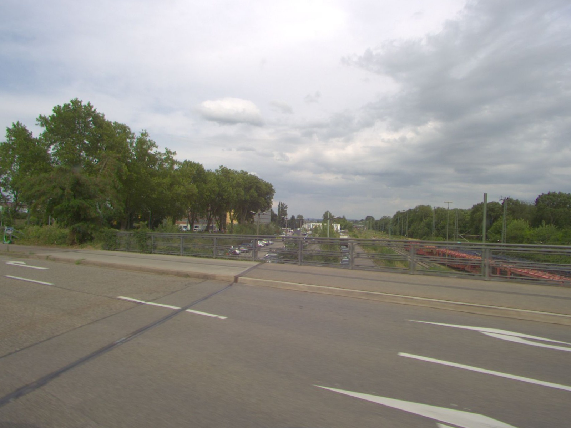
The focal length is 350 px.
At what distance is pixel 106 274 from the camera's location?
11.7m

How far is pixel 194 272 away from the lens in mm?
11254

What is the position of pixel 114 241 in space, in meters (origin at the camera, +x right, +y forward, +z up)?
(-9.53, 19.79, -1.47)

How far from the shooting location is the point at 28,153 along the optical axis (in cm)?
5187

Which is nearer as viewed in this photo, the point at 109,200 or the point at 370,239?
the point at 370,239

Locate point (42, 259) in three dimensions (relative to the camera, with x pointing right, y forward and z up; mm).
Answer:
(-11074, 16272, -1990)

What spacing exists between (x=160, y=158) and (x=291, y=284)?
66855 millimetres

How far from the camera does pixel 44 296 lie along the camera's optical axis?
7.50 metres

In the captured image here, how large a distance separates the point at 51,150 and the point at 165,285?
64.6m

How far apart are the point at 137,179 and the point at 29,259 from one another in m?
49.8

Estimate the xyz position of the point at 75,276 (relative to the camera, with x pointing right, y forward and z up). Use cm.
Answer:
(-651, 1100, -185)

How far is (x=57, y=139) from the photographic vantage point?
175 feet

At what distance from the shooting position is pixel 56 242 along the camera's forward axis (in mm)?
24613

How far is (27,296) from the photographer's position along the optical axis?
24.9 feet

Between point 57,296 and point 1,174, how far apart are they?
7651 centimetres

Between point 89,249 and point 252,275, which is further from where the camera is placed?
point 89,249

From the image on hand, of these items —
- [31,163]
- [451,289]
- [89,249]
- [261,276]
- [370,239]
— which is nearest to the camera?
[451,289]

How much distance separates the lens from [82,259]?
14991 millimetres

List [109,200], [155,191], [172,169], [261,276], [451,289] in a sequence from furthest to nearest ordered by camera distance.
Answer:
1. [172,169]
2. [155,191]
3. [109,200]
4. [261,276]
5. [451,289]

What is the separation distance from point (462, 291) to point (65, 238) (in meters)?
26.2

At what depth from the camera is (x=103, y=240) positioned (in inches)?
900

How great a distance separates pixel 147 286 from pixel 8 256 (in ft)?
40.8

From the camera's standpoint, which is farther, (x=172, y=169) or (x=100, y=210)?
(x=172, y=169)
